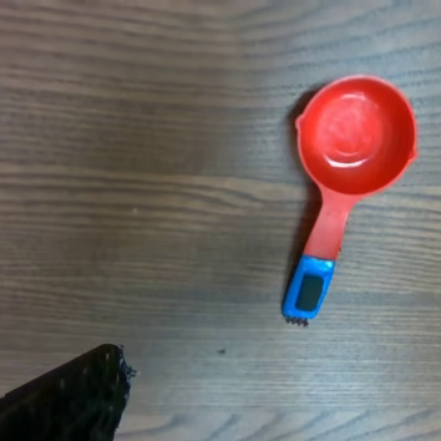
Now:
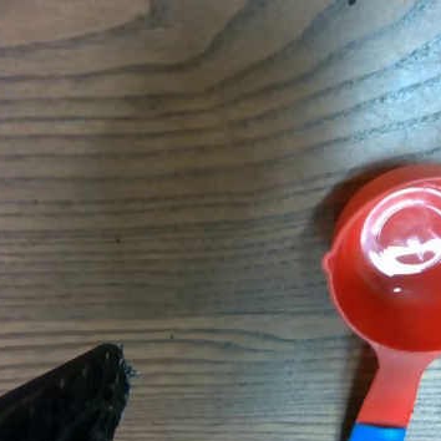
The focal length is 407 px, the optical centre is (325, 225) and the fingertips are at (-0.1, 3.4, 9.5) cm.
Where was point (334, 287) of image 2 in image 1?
[300, 140]
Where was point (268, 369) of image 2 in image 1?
[243, 222]
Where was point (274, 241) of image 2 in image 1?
[260, 125]
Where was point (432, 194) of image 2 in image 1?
[363, 101]
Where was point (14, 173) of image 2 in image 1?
[85, 52]
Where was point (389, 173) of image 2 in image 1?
[339, 79]
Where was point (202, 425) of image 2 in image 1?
[187, 265]
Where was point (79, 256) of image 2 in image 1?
[119, 119]
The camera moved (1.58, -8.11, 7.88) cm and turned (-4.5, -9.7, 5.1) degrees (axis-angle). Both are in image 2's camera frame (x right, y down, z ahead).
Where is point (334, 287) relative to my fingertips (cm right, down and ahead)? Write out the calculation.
Match in image 1: (300, 140)
Lens distortion: small
Corrected for the turn = (300, 140) rotated by (4.5, 9.7, -5.1) degrees = (360, 105)
Disparity in y = 105 - 287 = -182 px
Pixels from centre = 105 - 225 = -120 px
Depth = (focal length * move down - pixels from centre * move ahead) / disparity = (407 * (-8.11) - (-120) * 7.88) / (-182) = (-3300.77 - (-945.6)) / (-182) = -2355.17 / (-182) = 12.9 cm
Right of the camera = (x - centre x) * depth / focal length = (334 - 325) * 12.9 / 407 = 0.3 cm
Down from the camera = (y - centre y) * depth / focal length = (287 - 225) * 12.9 / 407 = 2.0 cm
Offset = (right, down, depth) - fingertips = (0.3, 2.0, 12.9) - (-0.1, 3.4, 9.5) = (0.4, -1.4, 3.4) cm
Between the fingers? no
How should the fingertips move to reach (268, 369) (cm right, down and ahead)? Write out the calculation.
Match in image 1: (243, 222)
Lens distortion: small
Corrected for the turn = (243, 222) rotated by (4.5, 9.7, -5.1) degrees = (311, 194)
Disparity in y = 194 - 369 = -175 px
Pixels from centre = 194 - 225 = -31 px
Depth = (focal length * move down - pixels from centre * move ahead) / disparity = (407 * (-8.11) - (-31) * 7.88) / (-175) = (-3300.77 - (-244.28)) / (-175) = -3056.49 / (-175) = 17.5 cm
Right of the camera = (x - centre x) * depth / focal length = (268 - 325) * 17.5 / 407 = -2.5 cm
Down from the camera = (y - centre y) * depth / focal length = (369 - 225) * 17.5 / 407 = 6.2 cm
Offset = (right, down, depth) - fingertips = (-2.5, 6.2, 17.5) - (-0.1, 3.4, 9.5) = (-2.4, 2.8, 8.0) cm
Between the fingers? no
